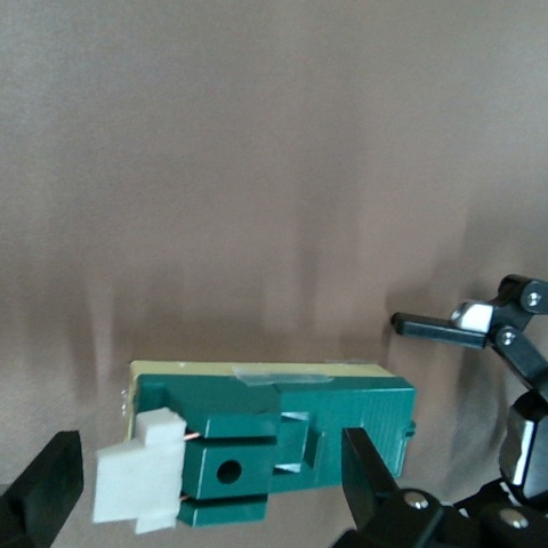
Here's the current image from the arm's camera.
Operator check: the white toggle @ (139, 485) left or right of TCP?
left
